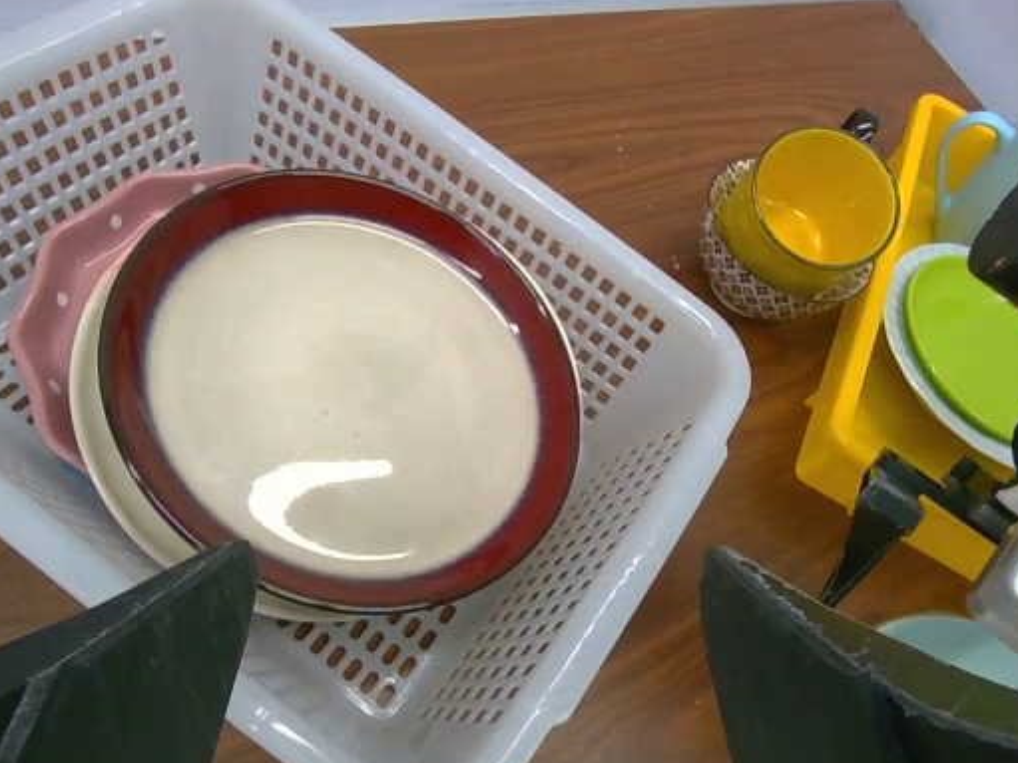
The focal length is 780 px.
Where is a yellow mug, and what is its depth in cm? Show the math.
Position in the image: (811, 212)
Endpoints: (752, 271), (873, 150)
Size in pixels = √((873 - 752)² + (271 - 150)²) = 171 px
Physical size ≈ 9.8 cm
Distance = focal length · physical size / size in pixels = 780 · 9.8 / 171 = 44.7 cm
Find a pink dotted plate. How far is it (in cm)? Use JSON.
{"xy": [90, 242], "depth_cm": 35.7}
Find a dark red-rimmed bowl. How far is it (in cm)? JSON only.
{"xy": [267, 196], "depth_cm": 33.8}
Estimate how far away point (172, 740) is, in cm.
11.2
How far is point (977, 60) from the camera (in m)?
0.80
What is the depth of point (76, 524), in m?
0.28
